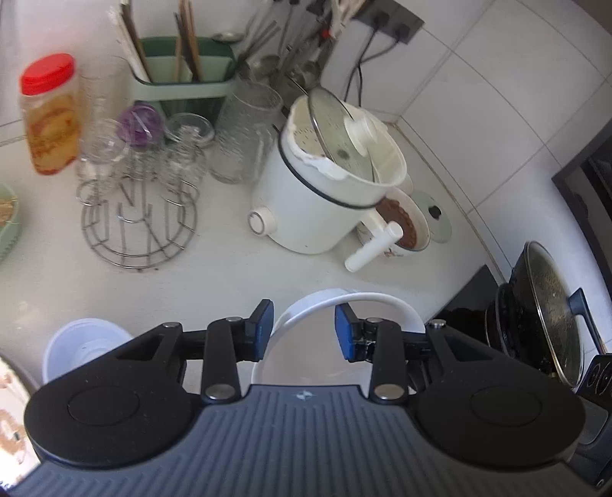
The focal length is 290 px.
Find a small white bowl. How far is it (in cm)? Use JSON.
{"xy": [79, 342], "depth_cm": 22.2}
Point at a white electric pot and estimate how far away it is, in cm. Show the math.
Location: (309, 202)
Edges: (269, 153), (377, 202)
Apparent span = sqrt((377 - 269)^2 + (202 - 153)^2) = 119 px
Real span: about 15.2 cm
Depth = focal length * real span / apparent span = 290 * 15.2 / 119 = 37.0 cm
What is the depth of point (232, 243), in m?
0.402
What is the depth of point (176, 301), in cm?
32.2
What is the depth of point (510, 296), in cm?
44.6
